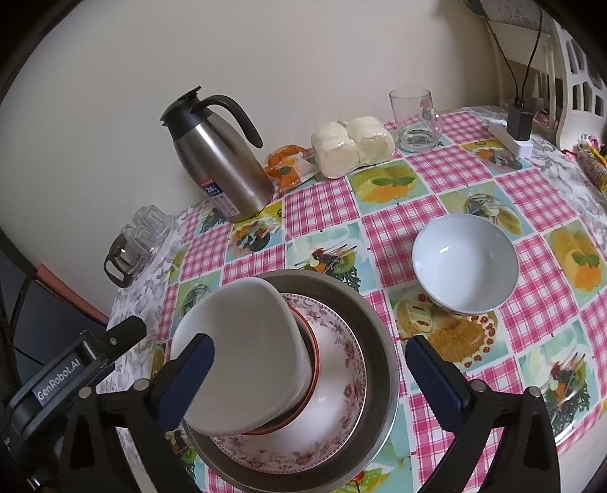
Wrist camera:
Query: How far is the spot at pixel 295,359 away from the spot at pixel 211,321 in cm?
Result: 8 centimetres
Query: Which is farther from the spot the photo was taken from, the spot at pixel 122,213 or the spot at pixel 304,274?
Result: the spot at pixel 122,213
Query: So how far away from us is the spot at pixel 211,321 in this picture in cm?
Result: 17 centimetres
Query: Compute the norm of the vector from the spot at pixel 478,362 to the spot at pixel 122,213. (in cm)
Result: 96 centimetres
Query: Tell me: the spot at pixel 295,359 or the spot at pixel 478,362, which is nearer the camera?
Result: the spot at pixel 295,359
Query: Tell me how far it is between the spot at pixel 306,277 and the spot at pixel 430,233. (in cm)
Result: 14 centimetres
